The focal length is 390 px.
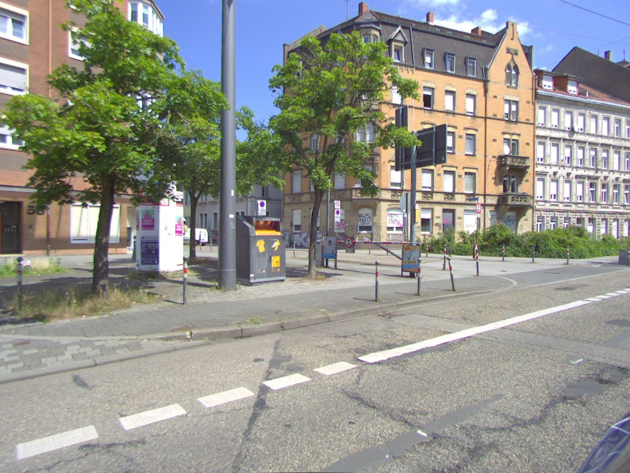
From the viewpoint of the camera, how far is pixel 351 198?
3231cm

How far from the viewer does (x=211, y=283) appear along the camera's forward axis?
9.91 metres

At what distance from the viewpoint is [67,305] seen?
6951 mm

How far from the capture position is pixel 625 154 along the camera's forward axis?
42.4m

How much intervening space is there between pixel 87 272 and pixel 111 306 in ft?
21.0

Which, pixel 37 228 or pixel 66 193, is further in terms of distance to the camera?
pixel 37 228

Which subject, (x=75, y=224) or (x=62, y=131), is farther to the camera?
(x=75, y=224)

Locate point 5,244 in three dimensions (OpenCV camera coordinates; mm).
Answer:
(-17645, 429, 22061)

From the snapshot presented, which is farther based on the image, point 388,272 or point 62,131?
point 388,272

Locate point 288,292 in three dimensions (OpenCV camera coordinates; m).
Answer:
(-0.66, 1.30, 9.48)

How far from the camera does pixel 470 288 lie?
10.8 metres

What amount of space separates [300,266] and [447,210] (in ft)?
74.0

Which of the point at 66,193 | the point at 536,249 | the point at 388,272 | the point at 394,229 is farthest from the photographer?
the point at 394,229

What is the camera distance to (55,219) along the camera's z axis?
21.3 metres

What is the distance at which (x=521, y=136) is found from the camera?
122 ft

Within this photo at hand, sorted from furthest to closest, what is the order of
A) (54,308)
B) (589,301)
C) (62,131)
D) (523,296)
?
1. (523,296)
2. (589,301)
3. (54,308)
4. (62,131)

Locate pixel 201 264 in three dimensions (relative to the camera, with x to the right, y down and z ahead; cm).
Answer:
(-453, 109, 1561)

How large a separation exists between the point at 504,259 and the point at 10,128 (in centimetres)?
2173

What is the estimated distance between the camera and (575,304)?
8599 mm

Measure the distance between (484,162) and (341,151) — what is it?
26.5 m

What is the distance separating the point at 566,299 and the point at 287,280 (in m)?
6.98

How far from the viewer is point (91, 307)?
7.06 meters

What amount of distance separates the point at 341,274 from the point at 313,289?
3316 mm
